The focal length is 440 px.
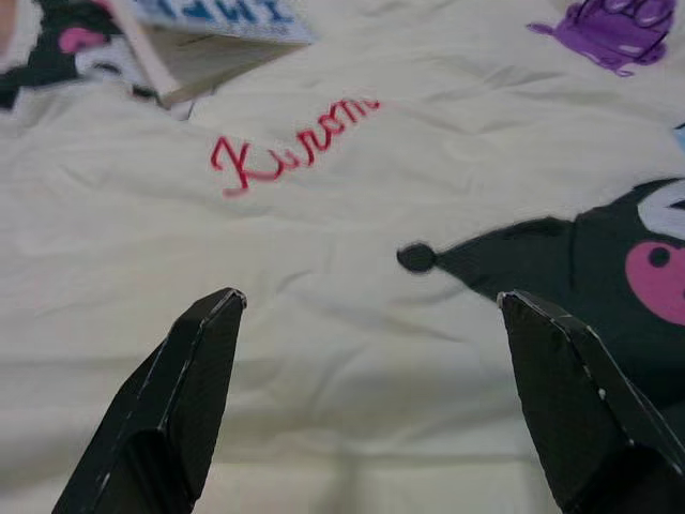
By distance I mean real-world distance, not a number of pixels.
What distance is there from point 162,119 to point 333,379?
0.812ft

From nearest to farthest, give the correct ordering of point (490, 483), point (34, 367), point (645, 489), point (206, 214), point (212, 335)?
1. point (645, 489)
2. point (212, 335)
3. point (490, 483)
4. point (34, 367)
5. point (206, 214)

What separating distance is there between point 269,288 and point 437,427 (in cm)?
10.4

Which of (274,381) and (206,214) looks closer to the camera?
(274,381)

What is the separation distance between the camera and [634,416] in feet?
0.214

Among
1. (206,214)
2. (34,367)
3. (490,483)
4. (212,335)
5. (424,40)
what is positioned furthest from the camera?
(424,40)

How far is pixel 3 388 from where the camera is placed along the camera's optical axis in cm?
20.2

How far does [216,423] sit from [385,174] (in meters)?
0.212

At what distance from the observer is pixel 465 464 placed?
0.178 metres

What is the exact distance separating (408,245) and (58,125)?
0.995ft

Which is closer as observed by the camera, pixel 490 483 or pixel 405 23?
pixel 490 483

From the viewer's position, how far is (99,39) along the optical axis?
1.296 feet

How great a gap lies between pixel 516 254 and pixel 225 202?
0.172 meters

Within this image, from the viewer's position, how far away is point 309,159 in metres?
0.290

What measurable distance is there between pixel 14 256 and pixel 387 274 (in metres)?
0.224

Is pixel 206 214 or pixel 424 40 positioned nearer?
pixel 206 214

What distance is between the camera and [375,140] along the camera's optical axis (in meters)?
0.296

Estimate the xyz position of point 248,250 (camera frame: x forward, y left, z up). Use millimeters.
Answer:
(241, 54, 4)

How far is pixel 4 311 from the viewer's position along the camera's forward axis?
23.3 cm

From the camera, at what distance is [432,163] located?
0.901ft

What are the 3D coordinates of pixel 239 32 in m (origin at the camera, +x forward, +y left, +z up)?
(0.381, 0.095, 0.198)

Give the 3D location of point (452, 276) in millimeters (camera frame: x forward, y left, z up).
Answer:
(222, -53, -10)

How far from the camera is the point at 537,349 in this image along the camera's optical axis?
3.50 inches
